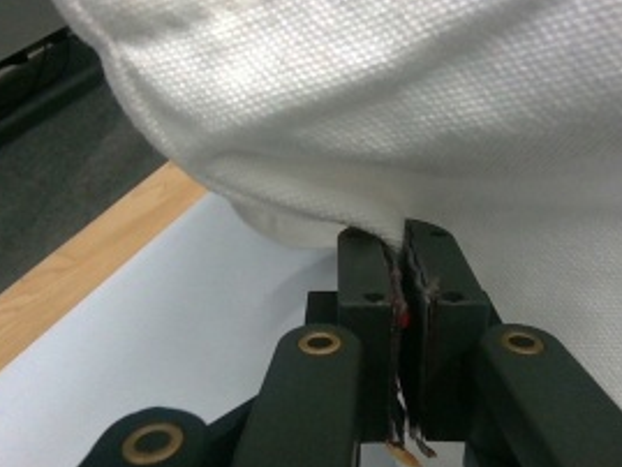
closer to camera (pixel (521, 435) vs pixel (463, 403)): pixel (521, 435)
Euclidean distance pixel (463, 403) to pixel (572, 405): 2.4 cm
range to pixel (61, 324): 31.8 cm
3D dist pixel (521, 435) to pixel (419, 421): 2.7 cm
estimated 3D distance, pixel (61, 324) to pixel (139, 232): 9.3 cm
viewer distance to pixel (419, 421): 8.3 cm
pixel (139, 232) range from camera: 38.7 cm
